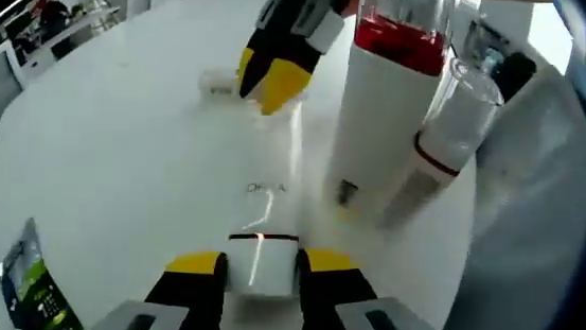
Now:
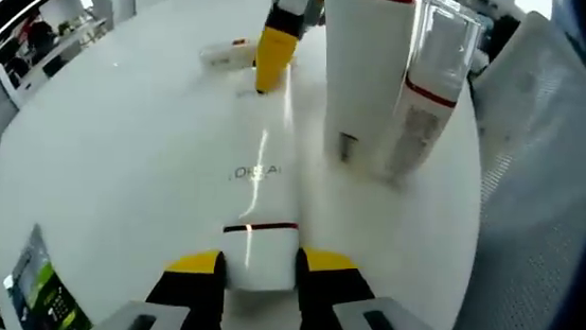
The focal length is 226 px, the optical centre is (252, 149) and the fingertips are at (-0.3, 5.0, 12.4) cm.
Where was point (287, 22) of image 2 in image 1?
[306, 57]
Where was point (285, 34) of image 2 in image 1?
[300, 69]
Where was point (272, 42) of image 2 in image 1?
[285, 75]
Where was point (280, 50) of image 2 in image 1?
[291, 83]
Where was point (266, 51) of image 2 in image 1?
[277, 82]
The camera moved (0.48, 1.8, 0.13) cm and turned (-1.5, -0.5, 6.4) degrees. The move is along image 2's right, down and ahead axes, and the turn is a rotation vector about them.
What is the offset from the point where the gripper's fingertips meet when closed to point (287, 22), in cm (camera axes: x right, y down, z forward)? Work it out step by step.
Same point in image 1: (306, 57)
Lens distortion: too large to triangulate
Estimated depth ≈ 14.7 cm
Right of the camera ≈ 2.6 cm
Down from the camera ≈ -9.4 cm
From the fingertips = (right, down, depth) − fingertips = (2.6, -9.4, 14.7) − (-0.3, 5.0, 12.4) = (2.9, -14.4, 2.3) cm
Would closing now pinch that exact spot? no
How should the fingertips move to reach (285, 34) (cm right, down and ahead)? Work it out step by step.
Same point in image 1: (300, 69)
Lens distortion: too large to triangulate
Estimated depth ≈ 15.0 cm
Right of the camera ≈ 2.5 cm
Down from the camera ≈ -8.5 cm
From the fingertips = (right, down, depth) − fingertips = (2.5, -8.5, 15.0) − (-0.3, 5.0, 12.4) = (2.8, -13.5, 2.6) cm
Would closing now pinch that exact spot? no
